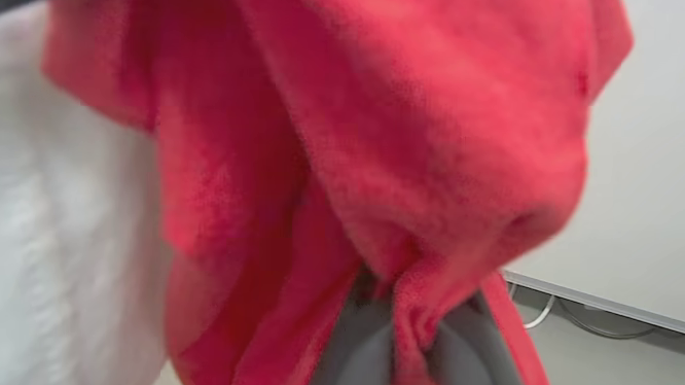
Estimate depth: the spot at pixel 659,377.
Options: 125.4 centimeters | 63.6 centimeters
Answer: 63.6 centimeters
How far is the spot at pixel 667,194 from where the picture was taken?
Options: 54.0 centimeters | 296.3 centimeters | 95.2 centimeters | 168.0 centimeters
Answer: 54.0 centimeters
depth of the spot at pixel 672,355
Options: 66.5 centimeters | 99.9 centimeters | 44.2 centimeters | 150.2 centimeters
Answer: 66.5 centimeters
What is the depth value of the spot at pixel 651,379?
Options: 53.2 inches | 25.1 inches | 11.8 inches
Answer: 25.1 inches
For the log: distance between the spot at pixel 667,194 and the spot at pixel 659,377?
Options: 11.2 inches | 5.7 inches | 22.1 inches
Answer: 11.2 inches
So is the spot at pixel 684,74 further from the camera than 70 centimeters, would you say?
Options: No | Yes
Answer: No
